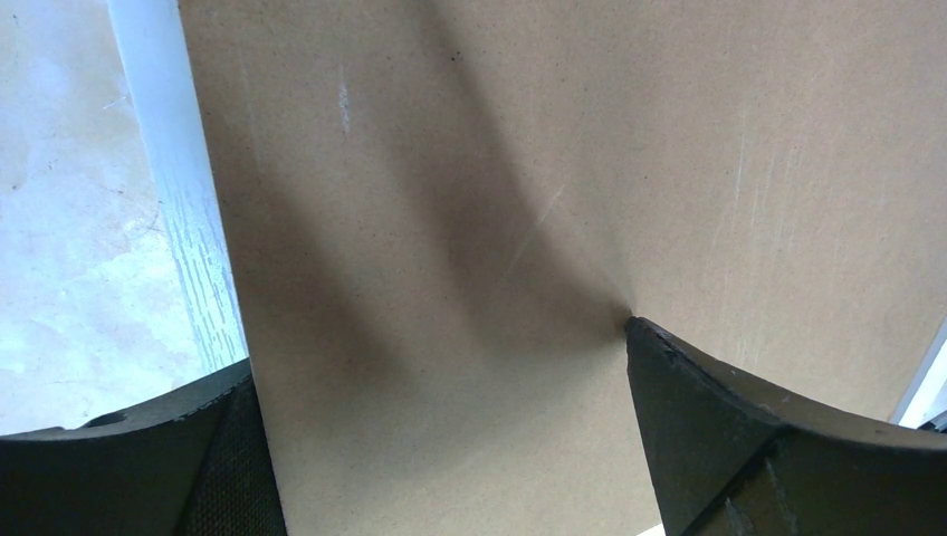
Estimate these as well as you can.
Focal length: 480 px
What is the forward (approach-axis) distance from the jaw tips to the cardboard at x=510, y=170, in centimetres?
1.0 centimeters
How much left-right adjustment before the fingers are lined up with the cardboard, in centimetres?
Right: 0.7 centimeters
